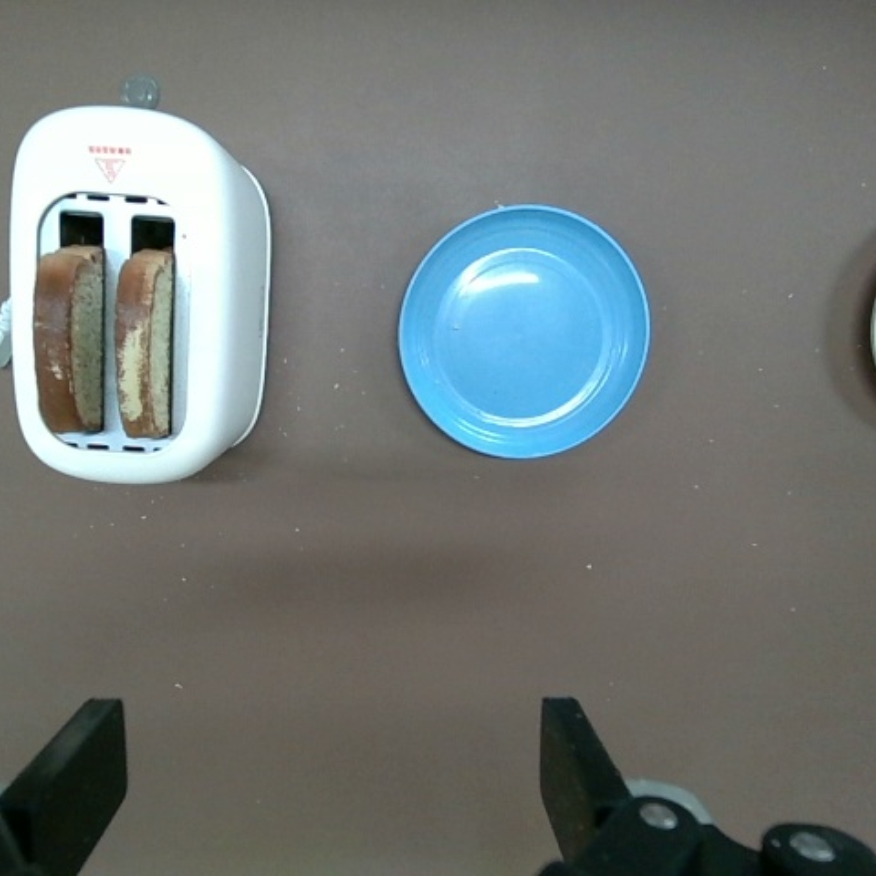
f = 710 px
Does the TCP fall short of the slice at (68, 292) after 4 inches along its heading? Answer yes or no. yes
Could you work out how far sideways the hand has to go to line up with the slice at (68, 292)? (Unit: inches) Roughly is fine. left 6
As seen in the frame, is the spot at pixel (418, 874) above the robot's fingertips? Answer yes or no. no
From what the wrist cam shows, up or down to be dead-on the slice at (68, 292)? up
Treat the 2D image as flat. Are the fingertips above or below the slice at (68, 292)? below
